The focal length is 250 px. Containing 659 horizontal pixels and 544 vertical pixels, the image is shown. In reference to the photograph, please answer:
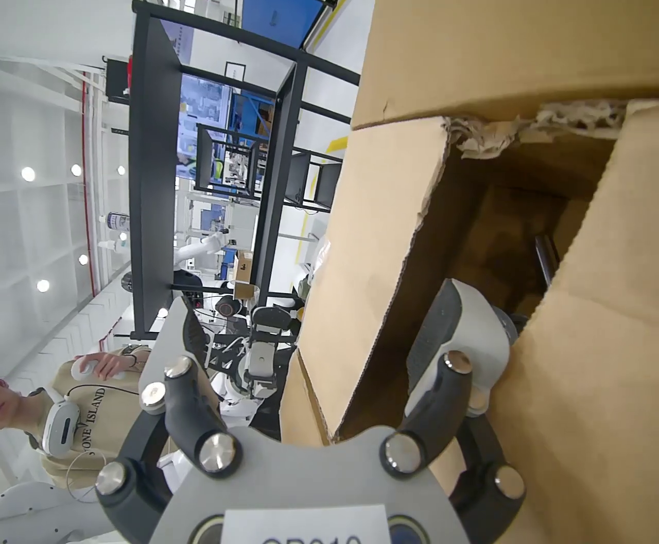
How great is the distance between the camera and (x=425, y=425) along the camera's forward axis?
0.201ft

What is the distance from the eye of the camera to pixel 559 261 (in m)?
0.177

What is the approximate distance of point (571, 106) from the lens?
0.063 metres

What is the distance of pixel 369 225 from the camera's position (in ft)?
0.515

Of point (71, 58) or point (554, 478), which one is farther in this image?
point (71, 58)

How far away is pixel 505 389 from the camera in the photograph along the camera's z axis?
80 mm

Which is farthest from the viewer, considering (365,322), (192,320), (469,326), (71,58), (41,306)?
(41,306)

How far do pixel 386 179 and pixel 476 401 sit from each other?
11.5 centimetres

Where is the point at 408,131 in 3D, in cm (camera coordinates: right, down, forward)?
(4.6, -7.3, 12.6)

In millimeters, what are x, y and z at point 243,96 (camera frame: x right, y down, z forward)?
(-831, -1887, 2586)

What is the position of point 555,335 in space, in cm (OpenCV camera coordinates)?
(6.8, 1.8, 6.8)

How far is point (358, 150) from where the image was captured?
0.180m

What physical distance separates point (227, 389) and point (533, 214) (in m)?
0.490

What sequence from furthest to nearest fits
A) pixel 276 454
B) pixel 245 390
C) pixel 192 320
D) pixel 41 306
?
pixel 41 306 → pixel 245 390 → pixel 192 320 → pixel 276 454

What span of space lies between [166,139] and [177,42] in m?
3.095

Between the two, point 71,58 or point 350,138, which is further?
point 71,58

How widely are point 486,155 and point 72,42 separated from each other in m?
4.366

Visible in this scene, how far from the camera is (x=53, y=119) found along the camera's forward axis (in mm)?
3316

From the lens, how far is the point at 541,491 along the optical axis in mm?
65

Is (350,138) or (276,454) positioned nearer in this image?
(276,454)

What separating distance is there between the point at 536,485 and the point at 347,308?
0.126 m

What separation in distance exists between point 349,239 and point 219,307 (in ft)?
4.734

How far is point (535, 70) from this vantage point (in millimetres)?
66
